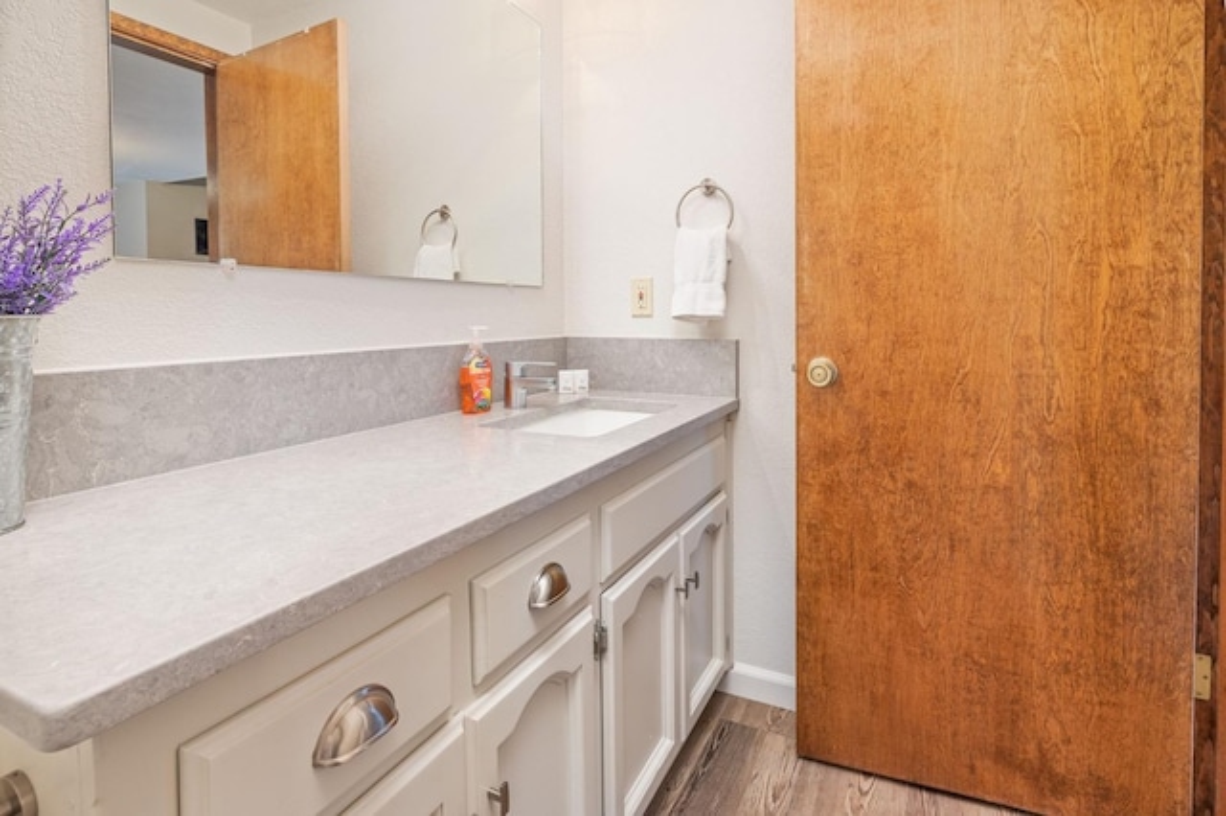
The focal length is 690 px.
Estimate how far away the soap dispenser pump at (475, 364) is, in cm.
154.9
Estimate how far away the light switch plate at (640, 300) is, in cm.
189.0
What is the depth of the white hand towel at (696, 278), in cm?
169.2
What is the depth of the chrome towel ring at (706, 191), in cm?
177.2
